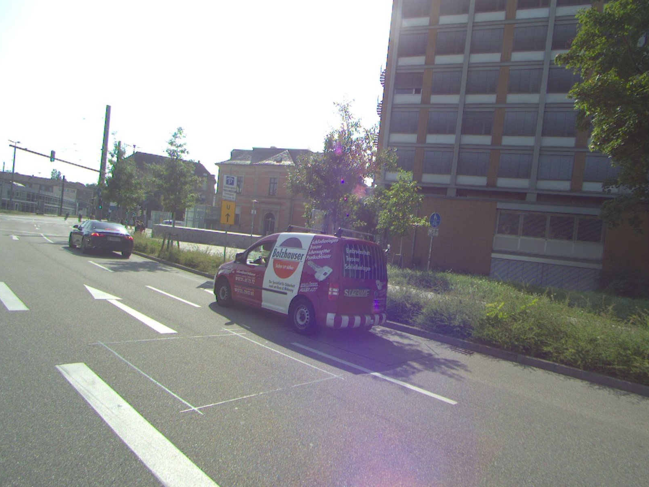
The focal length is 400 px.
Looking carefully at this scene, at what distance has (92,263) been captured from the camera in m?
14.5

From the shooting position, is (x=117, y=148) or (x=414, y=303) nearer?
(x=414, y=303)

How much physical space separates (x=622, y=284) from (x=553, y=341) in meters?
16.6

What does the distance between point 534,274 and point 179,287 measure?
19896mm

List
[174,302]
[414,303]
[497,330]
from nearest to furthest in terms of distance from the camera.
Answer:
[497,330] → [174,302] → [414,303]

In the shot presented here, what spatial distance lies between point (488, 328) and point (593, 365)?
5.89 ft

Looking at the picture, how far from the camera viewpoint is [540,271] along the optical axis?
22497 mm

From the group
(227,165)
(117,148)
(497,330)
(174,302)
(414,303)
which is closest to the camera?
(497,330)

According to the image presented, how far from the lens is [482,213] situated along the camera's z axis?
23.9m

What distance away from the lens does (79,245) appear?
62.9ft

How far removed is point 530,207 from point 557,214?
151 centimetres

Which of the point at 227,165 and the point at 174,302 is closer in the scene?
the point at 174,302

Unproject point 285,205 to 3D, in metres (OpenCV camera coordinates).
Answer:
(-5.29, -5.01, 55.67)

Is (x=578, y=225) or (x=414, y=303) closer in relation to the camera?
(x=414, y=303)

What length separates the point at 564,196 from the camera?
109 ft

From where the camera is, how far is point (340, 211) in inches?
468

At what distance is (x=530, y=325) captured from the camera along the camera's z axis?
7.08m

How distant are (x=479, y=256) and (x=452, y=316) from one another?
1720cm

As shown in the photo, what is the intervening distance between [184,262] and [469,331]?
42.5ft

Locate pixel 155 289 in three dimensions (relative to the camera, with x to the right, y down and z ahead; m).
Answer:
(-4.21, 1.11, 10.29)

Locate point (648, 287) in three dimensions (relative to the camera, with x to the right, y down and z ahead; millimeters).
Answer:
(17181, 2264, 20069)

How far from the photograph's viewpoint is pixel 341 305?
21.5 ft

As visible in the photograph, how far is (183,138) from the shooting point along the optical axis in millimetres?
20216
